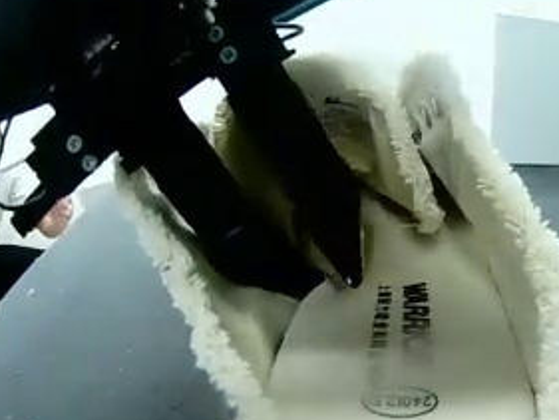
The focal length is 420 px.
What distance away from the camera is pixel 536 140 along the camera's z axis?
0.326m

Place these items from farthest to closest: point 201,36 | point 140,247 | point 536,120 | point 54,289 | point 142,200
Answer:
point 536,120, point 140,247, point 54,289, point 142,200, point 201,36

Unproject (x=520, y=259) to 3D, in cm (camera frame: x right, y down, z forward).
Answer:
(5.5, 1.0, 8.4)

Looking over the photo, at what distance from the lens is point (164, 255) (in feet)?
0.404

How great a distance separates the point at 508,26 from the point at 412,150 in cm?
26.1

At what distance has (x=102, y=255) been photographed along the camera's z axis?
0.278m

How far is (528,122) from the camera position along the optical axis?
322mm

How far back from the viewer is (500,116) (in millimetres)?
325

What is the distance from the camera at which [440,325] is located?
0.356 feet

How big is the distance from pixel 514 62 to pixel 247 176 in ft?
0.952

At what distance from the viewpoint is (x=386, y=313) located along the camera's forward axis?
12.2 cm

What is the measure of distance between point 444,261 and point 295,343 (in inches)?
2.21

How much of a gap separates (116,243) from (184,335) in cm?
14.8

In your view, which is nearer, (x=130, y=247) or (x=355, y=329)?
(x=355, y=329)

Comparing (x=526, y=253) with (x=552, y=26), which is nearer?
(x=526, y=253)

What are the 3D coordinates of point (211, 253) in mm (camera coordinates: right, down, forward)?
(-22, 13, 134)

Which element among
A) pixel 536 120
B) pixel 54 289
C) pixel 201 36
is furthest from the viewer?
pixel 536 120

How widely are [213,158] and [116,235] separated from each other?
219 mm

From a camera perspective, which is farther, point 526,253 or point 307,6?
point 307,6

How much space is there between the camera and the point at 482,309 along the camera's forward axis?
0.108m

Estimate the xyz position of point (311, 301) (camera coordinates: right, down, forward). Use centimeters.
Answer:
(1.0, 3.0, 13.6)

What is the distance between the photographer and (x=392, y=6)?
1.336m

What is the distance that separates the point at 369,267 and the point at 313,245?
21mm
